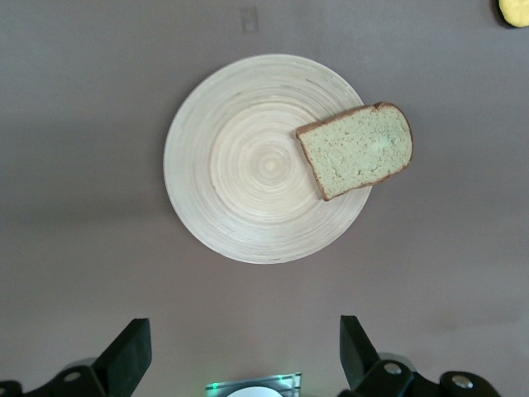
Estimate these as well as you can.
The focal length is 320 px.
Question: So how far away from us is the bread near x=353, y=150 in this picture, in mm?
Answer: 447 millimeters

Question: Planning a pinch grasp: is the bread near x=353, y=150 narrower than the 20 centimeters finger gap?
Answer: yes

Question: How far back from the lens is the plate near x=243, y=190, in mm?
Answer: 489 millimeters

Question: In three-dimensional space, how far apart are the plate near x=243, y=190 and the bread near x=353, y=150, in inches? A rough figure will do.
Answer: 7 inches

